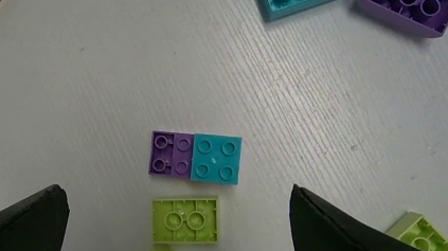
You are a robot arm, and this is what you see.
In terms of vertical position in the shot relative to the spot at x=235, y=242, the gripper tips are further up.
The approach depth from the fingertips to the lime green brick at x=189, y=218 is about 6.5 centimeters.
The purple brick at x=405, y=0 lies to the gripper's right.
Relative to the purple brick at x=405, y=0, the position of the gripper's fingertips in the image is lower.
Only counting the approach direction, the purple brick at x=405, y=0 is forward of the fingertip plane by 18.7 centimeters.
